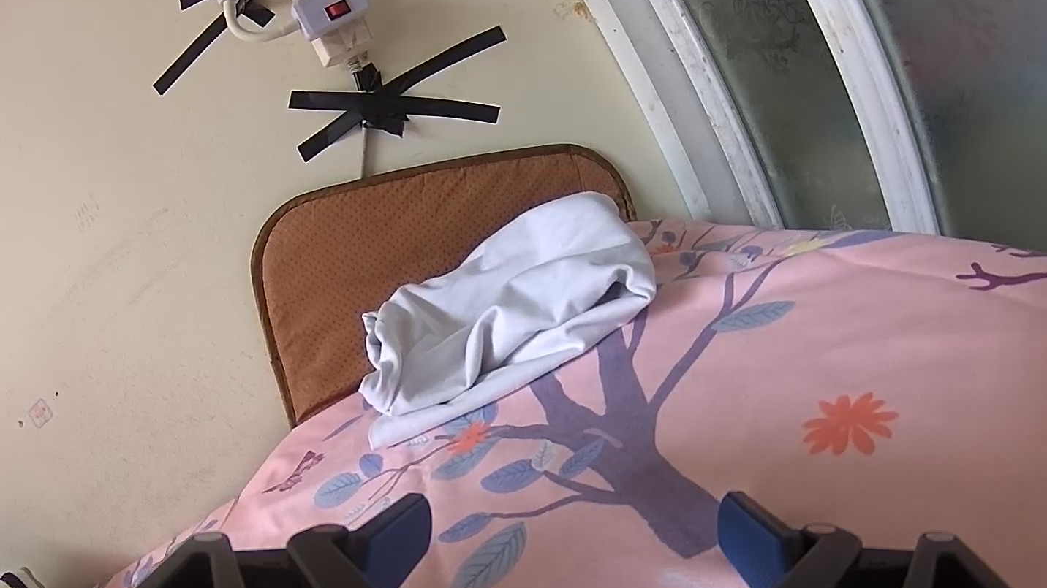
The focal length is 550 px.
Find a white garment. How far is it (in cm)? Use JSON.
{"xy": [567, 273], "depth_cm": 30.8}
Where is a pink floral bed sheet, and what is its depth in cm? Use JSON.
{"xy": [883, 386], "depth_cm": 17.8}
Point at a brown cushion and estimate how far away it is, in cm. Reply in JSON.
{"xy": [335, 250], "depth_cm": 46.9}
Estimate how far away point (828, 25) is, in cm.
28.7
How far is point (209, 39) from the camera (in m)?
0.382
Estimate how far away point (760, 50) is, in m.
0.418
